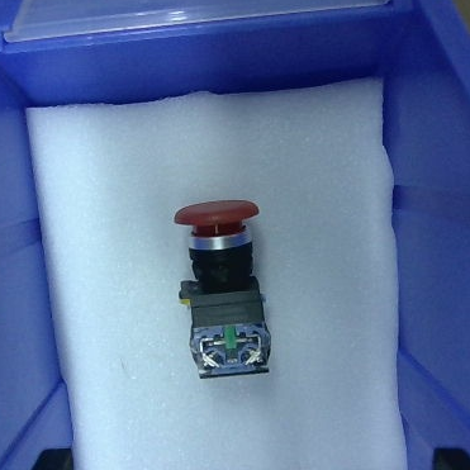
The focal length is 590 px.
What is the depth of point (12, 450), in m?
0.231
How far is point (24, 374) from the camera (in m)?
0.252
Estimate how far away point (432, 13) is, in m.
0.224
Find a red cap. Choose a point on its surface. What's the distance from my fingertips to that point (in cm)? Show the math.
Where the fingertips would meet: pixel (257, 460), depth ≈ 16.0 cm
Red cap: pixel (215, 218), depth ≈ 25.0 cm
Forward = object depth - fingertip depth = 25.0 - 16.0 = 9.0 cm
Right of the fingertips ≈ -1.1 cm
Down from the fingertips ≈ -7.1 cm
Straight-line distance = √(forward² + right² + down²) = √(9.0² + (-1.1)² + (-7.1)²) = 11.5 cm
